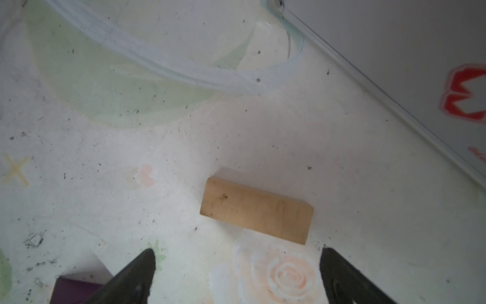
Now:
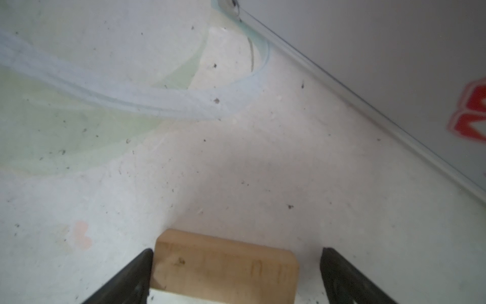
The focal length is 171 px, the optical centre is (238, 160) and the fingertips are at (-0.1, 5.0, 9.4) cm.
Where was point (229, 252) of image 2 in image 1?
[261, 193]
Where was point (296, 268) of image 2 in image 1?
[311, 210]
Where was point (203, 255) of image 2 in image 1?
[242, 193]
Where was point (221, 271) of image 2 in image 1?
[254, 207]
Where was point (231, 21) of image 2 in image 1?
[275, 17]
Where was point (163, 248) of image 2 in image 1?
[212, 185]
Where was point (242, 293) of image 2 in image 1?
[268, 224]
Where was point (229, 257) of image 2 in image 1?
[261, 196]
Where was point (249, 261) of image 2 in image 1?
[276, 201]
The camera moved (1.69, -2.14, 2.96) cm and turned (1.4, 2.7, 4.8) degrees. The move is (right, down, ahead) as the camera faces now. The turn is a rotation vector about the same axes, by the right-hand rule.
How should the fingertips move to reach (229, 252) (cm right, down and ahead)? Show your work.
Match in image 1: (261, 193)
Lens distortion: small
Without the rotation = (261, 193) rotated by (-1.4, -2.7, -4.8) degrees = (256, 195)
Parallax in y = 195 − 252 = -57 px
Pixels from centre = 195 − 160 = 35 px
Depth = (focal length × move down − pixels from centre × move ahead) ÷ parallax = (171 × (-2.14) − 35 × 2.96) ÷ (-57) = (-365.94 − 103.6) ÷ (-57) = -469.54 ÷ (-57) = 8.2 cm
Right of the camera ≈ -0.4 cm
Down from the camera ≈ 4.1 cm
From the fingertips = (right, down, depth) − fingertips = (-0.4, 4.1, 8.2) − (-0.1, 5.0, 9.4) = (-0.3, -0.9, -1.2) cm
If I closed now, would that point be between the fingertips? maybe
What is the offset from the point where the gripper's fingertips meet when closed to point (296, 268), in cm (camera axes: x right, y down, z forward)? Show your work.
Match in image 1: (311, 210)
Lens distortion: small
Without the rotation = (311, 210) rotated by (-1.4, -2.7, -4.8) degrees = (306, 208)
Parallax in y = 208 − 268 = -60 px
Pixels from centre = 208 − 160 = 48 px
Depth = (focal length × move down − pixels from centre × move ahead) ÷ parallax = (171 × (-2.14) − 48 × 2.96) ÷ (-60) = (-365.94 − 142.08) ÷ (-60) = -508.02 ÷ (-60) = 8.5 cm
Right of the camera ≈ 2.9 cm
Down from the camera ≈ 5.0 cm
From the fingertips = (right, down, depth) − fingertips = (2.9, 5.0, 8.5) − (-0.1, 5.0, 9.4) = (3.0, 0.0, -0.9) cm
If I closed now, would that point be between the fingertips? maybe
